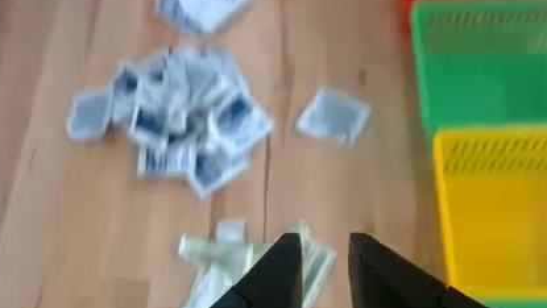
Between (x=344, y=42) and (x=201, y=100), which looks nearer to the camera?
(x=201, y=100)

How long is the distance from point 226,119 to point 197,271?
12.9cm

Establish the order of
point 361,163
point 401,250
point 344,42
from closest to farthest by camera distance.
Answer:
point 401,250 → point 361,163 → point 344,42

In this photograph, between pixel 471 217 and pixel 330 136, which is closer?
pixel 471 217

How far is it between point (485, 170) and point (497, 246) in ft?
0.20

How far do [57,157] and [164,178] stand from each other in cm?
10.1

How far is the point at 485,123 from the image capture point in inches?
13.79

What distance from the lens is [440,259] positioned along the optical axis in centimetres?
31.4

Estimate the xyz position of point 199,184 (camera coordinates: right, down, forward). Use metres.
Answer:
(-0.061, 0.026, 0.358)

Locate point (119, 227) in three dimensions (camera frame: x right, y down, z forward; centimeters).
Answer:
(-12.6, 6.0, 35.5)

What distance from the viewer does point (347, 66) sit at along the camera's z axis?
391mm

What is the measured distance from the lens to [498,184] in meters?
0.33

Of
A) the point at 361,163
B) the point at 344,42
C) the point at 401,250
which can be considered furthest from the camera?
the point at 344,42

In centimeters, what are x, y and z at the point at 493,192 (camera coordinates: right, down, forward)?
(17.3, 3.0, 32.8)

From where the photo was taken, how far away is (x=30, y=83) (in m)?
0.42

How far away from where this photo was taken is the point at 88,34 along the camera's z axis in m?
0.44

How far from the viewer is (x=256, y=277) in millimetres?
80

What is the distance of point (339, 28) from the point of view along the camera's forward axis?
0.41 m

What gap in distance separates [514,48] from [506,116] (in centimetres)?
6.5

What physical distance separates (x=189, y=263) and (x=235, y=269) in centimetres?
3.8

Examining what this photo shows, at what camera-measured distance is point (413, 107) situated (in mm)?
367

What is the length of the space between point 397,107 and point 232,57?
15.7 centimetres
